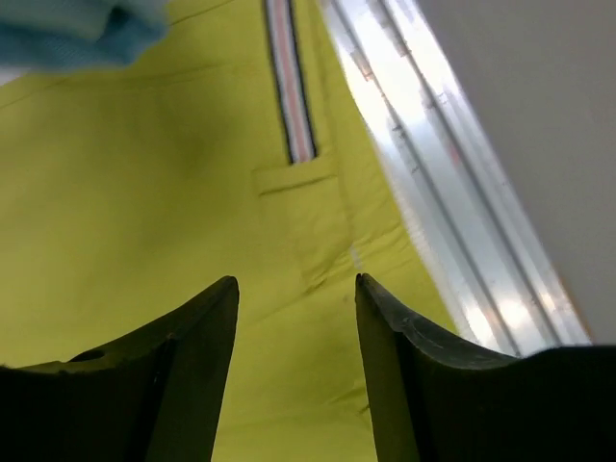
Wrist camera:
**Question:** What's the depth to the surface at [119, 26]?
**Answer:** About 149 millimeters from the camera.

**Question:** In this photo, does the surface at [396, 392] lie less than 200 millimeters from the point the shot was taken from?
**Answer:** Yes.

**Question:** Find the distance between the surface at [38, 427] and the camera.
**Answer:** That's 44 millimeters.

